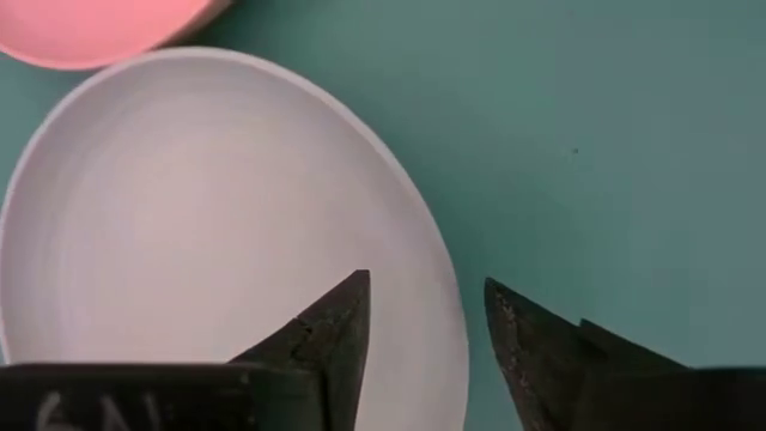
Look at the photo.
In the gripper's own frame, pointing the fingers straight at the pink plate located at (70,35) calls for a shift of 14.4 cm to the left and 7.1 cm up.
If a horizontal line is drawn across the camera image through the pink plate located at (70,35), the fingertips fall below it.
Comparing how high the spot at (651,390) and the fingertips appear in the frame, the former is lower.
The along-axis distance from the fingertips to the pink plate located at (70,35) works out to 8.4 cm.
